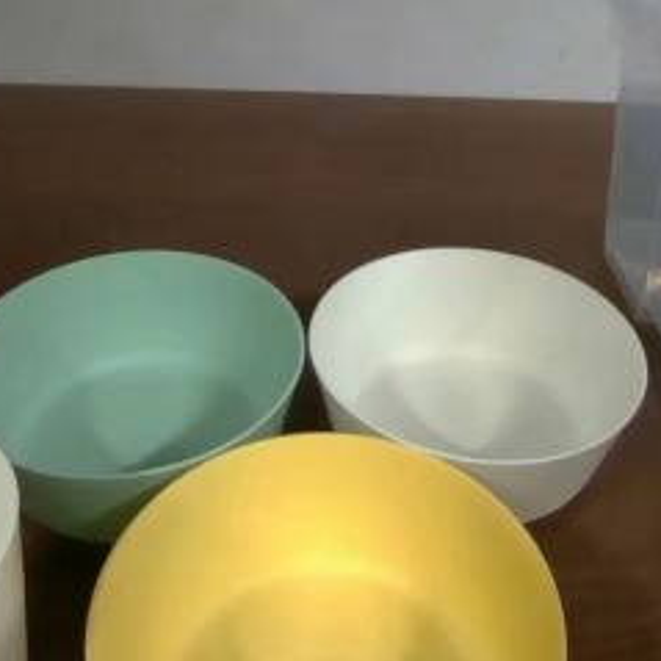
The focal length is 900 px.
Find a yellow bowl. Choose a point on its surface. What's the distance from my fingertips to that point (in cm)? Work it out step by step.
Where the fingertips would meet: at (352, 528), depth ≈ 9.5 cm
Yellow bowl: at (324, 579), depth ≈ 28.3 cm
Ahead = object depth − fingertip depth = 28.3 − 9.5 = 18.8 cm
Right of the fingertips ≈ -1.1 cm
Down from the fingertips ≈ 8.3 cm
Distance = √(ahead² + right² + down²) = √(18.8² + (-1.1)² + 8.3²) = 20.6 cm
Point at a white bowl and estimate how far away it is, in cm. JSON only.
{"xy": [479, 360], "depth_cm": 37.8}
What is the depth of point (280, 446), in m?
0.271
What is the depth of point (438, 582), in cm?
27.4
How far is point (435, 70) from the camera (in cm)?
62.0
